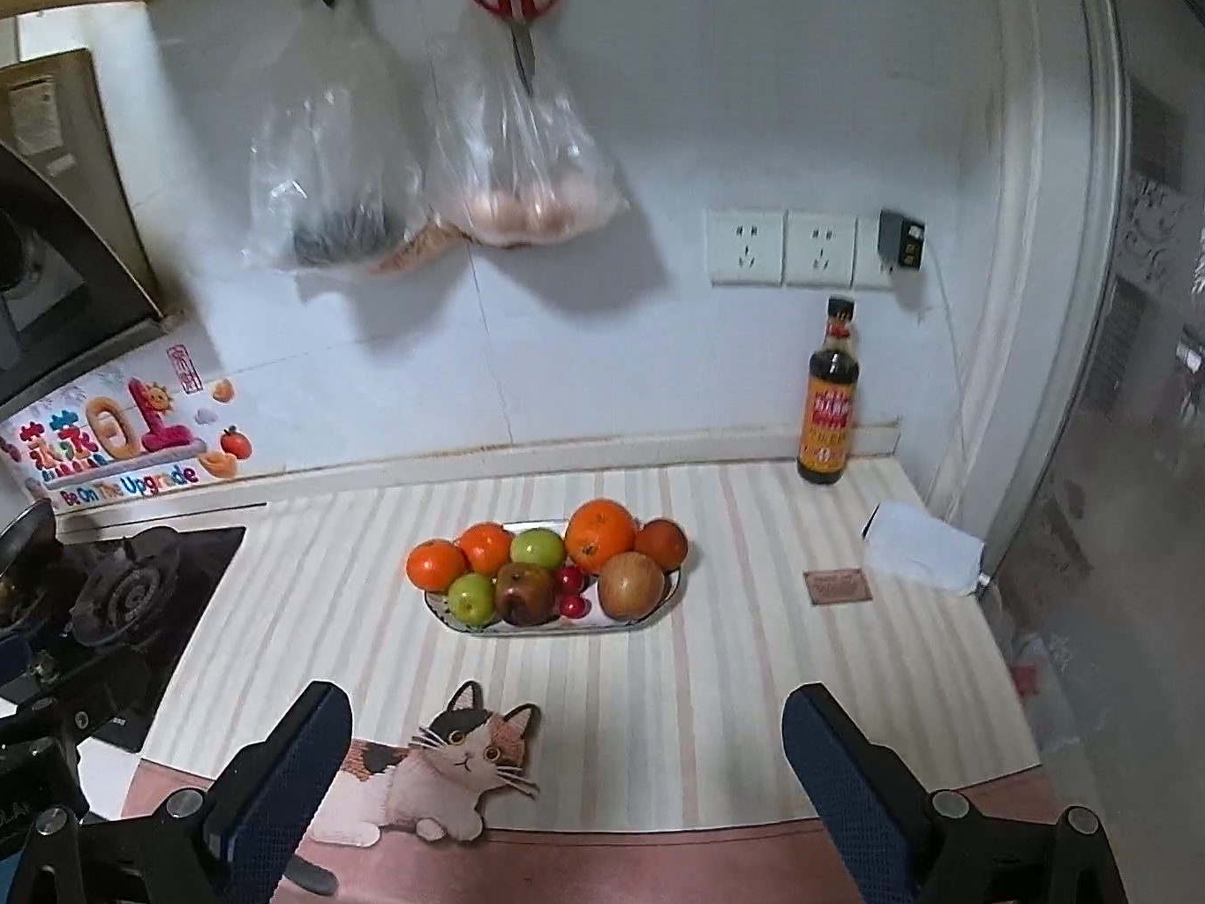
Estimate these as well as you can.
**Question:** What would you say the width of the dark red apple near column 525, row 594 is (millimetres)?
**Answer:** 59 mm

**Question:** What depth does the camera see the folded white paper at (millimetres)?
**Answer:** 537 mm

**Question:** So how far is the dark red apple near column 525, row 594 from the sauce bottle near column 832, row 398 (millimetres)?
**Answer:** 419 mm

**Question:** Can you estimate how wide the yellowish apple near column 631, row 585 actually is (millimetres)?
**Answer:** 64 mm

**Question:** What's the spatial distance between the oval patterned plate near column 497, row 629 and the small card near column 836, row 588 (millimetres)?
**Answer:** 369 mm

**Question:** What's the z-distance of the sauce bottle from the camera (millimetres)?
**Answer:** 576 mm

